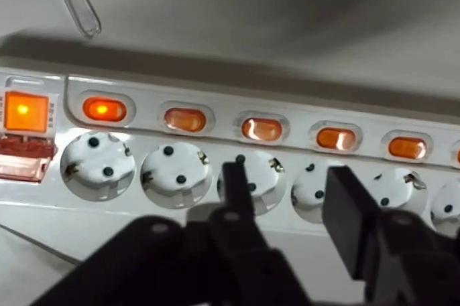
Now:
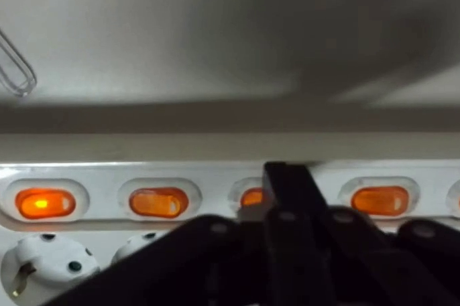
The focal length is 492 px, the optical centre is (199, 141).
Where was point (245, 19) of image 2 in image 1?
[255, 7]
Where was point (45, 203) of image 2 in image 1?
[105, 109]
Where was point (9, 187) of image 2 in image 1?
[80, 94]
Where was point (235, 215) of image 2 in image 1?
[236, 138]
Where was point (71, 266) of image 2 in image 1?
[105, 171]
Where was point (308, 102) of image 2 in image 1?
[291, 73]
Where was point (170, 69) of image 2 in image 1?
[198, 35]
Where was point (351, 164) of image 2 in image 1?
[319, 109]
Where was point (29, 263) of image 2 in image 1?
[74, 164]
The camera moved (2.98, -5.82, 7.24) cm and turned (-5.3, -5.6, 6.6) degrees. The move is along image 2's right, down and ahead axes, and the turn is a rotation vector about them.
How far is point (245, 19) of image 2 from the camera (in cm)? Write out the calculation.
Match in image 1: (255, 7)
Lens distortion: small
Without the rotation = (255, 7) rotated by (5.3, 5.6, -6.6) degrees = (288, -54)
Shift in y = -54 - 19 = -73 px
Pixels from centre = -54 - 141 = -195 px
Depth = (focal length * move down - pixels from centre * move ahead) / shift = (492 * (-5.82) - (-195) * 7.24) / (-73) = (-2863.44 - (-1411.8)) / (-73) = -1451.64 / (-73) = 19.9 cm
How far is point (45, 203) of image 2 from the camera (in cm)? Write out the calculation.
Match in image 1: (105, 109)
Lens distortion: small
Without the rotation = (105, 109) rotated by (5.3, 5.6, -6.6) degrees = (148, 72)
Shift in y = 72 - 203 = -131 px
Pixels from centre = 72 - 141 = -69 px
Depth = (focal length * move down - pixels from centre * move ahead) / shift = (492 * (-5.82) - (-69) * 7.24) / (-131) = (-2863.44 - (-499.56)) / (-131) = -2363.88 / (-131) = 18.0 cm
